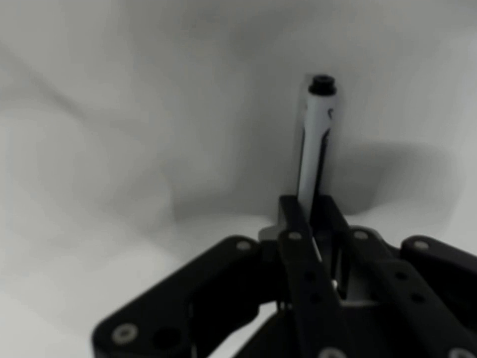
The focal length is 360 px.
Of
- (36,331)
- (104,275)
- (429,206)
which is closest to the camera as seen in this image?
(429,206)

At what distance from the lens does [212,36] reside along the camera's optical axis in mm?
130

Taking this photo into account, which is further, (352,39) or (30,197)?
(30,197)

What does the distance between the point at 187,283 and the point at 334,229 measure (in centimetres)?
6.2

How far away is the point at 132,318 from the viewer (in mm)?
89

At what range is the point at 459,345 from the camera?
7.2 cm

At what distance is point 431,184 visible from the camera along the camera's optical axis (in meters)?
0.164

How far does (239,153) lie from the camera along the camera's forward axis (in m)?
0.156

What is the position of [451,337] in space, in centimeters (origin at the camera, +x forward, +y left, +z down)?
(7.4, -4.3, 3.2)

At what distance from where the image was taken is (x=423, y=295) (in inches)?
3.55

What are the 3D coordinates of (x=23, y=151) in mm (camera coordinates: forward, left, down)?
(157, 93, -12)

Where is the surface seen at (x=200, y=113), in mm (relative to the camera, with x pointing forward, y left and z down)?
(146, 15, -26)

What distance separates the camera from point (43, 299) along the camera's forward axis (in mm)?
213

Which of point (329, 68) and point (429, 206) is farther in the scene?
point (429, 206)

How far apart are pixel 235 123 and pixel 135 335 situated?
0.090 meters

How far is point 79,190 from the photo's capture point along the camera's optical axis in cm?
16.9

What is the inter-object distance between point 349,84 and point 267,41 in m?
0.035

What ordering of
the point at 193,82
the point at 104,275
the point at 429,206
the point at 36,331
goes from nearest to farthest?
the point at 193,82, the point at 429,206, the point at 104,275, the point at 36,331

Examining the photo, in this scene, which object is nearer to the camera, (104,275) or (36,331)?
(104,275)

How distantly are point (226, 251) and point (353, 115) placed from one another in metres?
0.076

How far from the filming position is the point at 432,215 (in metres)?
0.174

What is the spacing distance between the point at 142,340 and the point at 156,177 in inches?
3.57

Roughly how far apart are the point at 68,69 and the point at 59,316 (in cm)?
15.7
